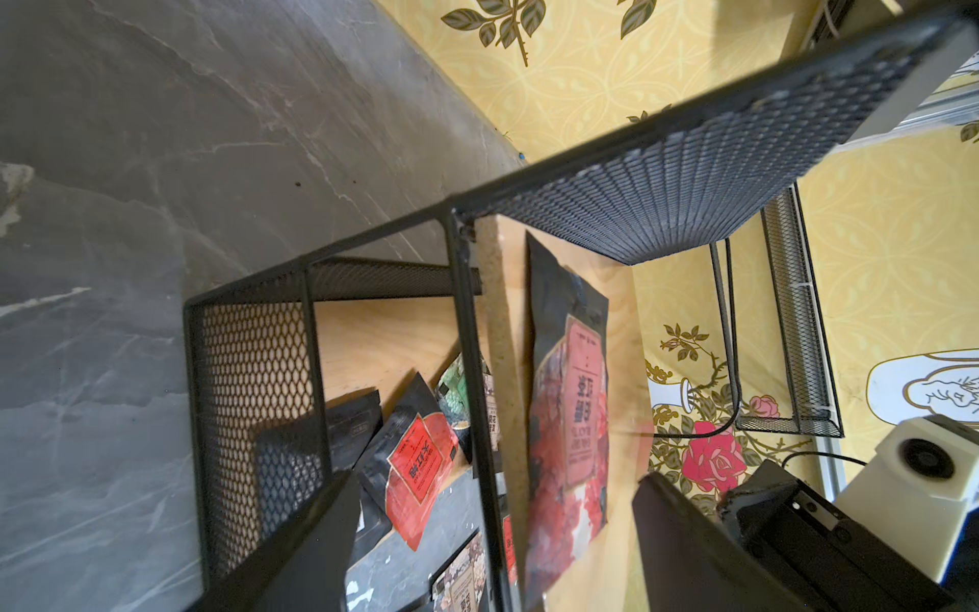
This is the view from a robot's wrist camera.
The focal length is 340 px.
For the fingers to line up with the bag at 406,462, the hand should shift 2.4 inches to the left.
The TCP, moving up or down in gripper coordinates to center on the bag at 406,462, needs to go 4.7 inches down.
